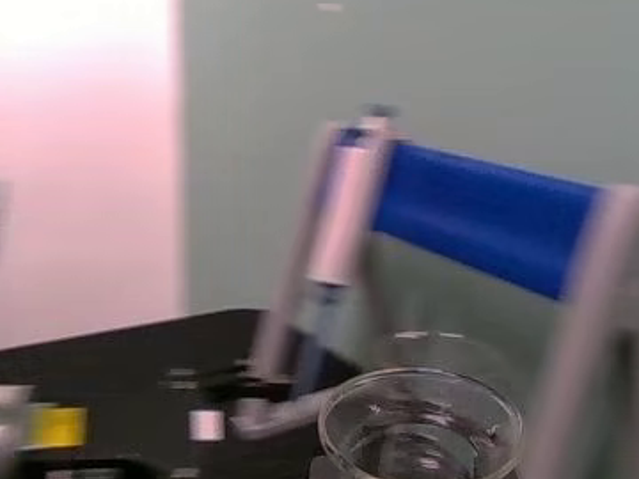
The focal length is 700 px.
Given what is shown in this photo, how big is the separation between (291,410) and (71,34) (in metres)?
0.633

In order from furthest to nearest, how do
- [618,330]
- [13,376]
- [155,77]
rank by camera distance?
1. [155,77]
2. [13,376]
3. [618,330]

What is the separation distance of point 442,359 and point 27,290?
0.733m

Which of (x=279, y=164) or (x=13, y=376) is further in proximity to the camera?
(x=279, y=164)

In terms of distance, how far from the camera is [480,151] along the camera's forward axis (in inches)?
22.49

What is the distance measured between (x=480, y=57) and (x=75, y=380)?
1.570ft

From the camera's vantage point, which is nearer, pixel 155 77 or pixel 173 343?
pixel 173 343

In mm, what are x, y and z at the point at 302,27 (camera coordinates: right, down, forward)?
(-17, -231, 772)

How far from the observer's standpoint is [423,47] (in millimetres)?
614

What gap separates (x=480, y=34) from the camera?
21.87 inches

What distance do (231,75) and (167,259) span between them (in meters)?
0.356

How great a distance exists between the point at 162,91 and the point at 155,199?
0.543 ft

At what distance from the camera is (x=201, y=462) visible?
0.371m

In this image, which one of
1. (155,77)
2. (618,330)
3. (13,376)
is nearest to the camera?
(618,330)

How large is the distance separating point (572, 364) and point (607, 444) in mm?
169

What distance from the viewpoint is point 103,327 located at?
3.723 ft

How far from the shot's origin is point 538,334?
21.23 inches

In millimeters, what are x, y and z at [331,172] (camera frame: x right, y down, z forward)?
(10, -51, 546)

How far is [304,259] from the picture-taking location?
0.568 metres

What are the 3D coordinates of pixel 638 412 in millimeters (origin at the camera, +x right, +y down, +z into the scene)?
(202, 110, 423)

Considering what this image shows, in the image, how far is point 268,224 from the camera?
0.895 m

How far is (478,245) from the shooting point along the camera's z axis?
44.2 centimetres

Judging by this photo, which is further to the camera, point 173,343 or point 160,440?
point 173,343
